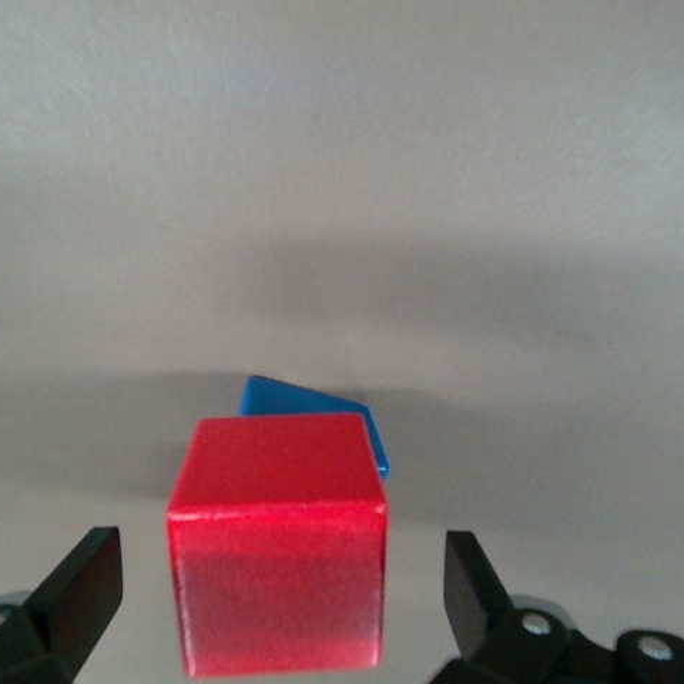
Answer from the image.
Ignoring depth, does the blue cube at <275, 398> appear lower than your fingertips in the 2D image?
No.

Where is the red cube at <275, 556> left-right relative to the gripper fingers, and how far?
The TCP must translate sideways to align with the red cube at <275, 556>, by 0.1 centimetres to the left.

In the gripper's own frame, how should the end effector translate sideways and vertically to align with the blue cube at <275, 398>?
In the gripper's own frame, pointing the fingers straight at the blue cube at <275, 398> calls for a shift of 0.8 centimetres to the left and 3.4 centimetres up.

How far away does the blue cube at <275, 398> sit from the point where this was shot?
The estimated depth of the blue cube at <275, 398> from the camera is 20.8 centimetres.

